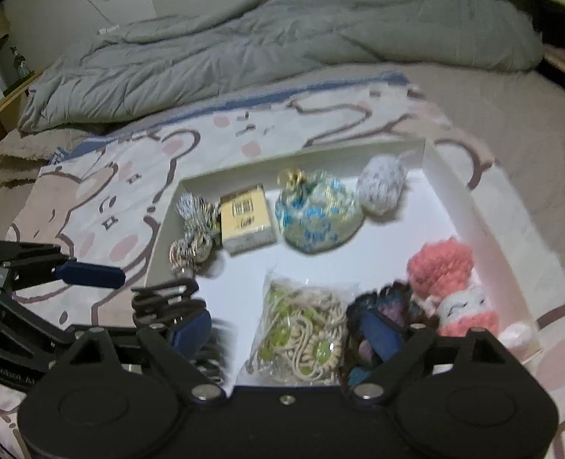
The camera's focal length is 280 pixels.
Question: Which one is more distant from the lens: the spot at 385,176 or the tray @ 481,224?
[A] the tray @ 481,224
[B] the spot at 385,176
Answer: B

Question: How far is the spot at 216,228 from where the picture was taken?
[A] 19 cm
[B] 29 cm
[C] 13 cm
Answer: B

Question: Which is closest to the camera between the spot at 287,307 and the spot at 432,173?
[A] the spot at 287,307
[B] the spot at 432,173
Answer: A

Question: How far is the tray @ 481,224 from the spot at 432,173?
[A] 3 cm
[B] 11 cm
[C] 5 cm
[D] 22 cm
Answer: B

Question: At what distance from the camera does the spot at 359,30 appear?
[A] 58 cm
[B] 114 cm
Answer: A

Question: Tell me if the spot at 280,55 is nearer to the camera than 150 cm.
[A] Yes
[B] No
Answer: A

